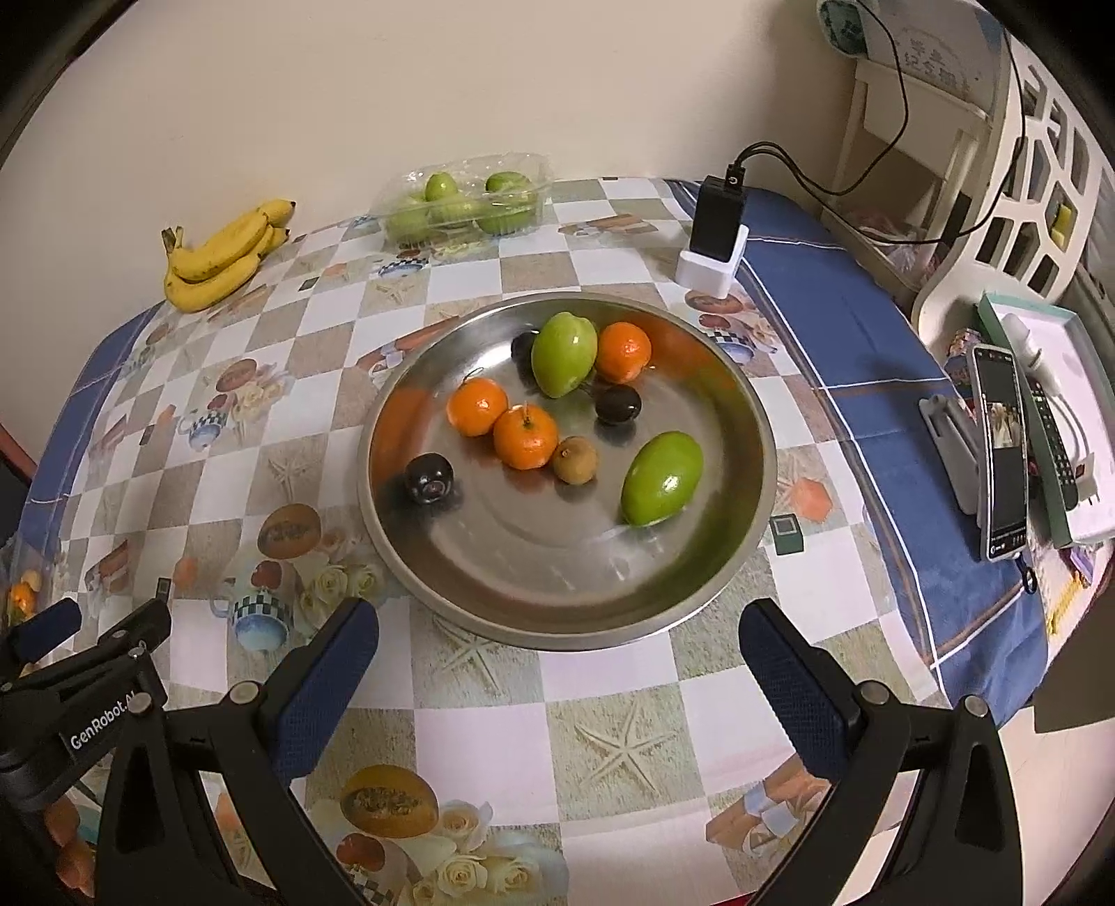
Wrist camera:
Give your best guess for how wide the green fruit at (663, 473) is. In inches, please. 1.4 in
Is the metal bowl at (520, 558) or the white stand at (706, 274) the nearer one? the metal bowl
Could you tell me how far apart the white stand at (706, 274) and the metal bowl at (520, 558) really are, in inches? 11.1 in
Estimate the camera's range to the green fruit at (663, 473). In inches, please. 8.4 in
